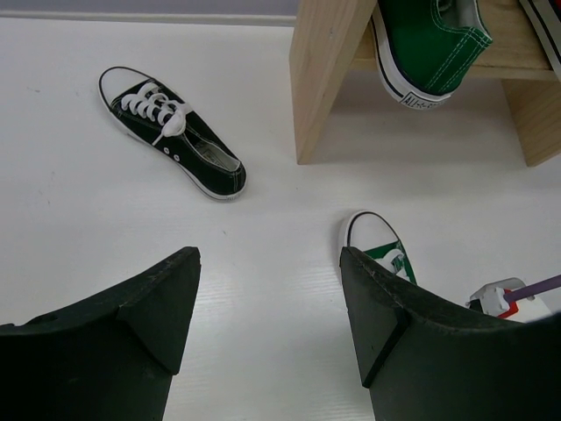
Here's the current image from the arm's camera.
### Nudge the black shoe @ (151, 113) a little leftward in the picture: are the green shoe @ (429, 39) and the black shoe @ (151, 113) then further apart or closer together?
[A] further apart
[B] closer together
A

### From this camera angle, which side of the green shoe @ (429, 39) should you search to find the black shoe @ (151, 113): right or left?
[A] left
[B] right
A

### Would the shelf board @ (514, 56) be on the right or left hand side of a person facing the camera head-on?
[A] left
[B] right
A

